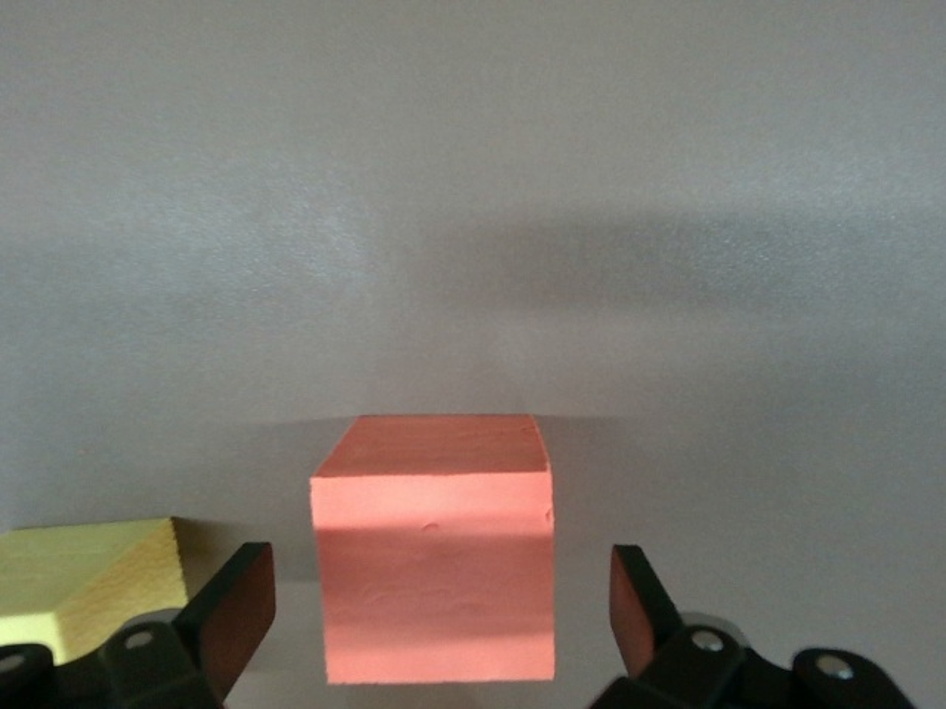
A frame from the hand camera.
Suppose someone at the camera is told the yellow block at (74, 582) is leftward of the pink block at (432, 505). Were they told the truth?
Yes
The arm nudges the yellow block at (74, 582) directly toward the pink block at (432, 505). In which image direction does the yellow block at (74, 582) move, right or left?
Right
